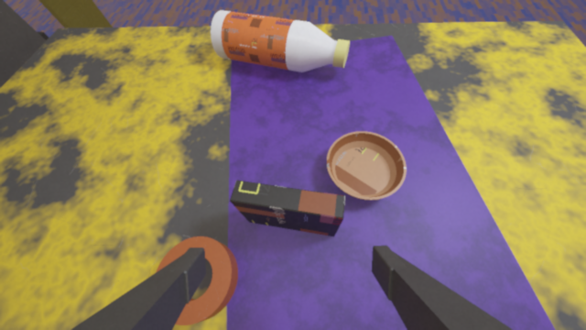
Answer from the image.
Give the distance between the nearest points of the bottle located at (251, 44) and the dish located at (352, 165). 96 millimeters
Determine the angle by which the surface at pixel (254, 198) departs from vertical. 89°
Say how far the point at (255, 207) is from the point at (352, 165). 114 millimeters
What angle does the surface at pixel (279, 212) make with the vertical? 1°
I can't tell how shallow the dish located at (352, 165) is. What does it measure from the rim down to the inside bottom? 15 millimeters
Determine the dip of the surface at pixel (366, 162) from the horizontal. 0°
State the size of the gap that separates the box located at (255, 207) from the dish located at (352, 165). 20 millimeters
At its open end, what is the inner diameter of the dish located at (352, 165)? 69 millimeters
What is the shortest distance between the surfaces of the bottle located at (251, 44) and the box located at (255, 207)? 175 millimeters
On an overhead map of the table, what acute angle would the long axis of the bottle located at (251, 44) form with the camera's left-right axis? 19°
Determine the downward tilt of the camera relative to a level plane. 61°
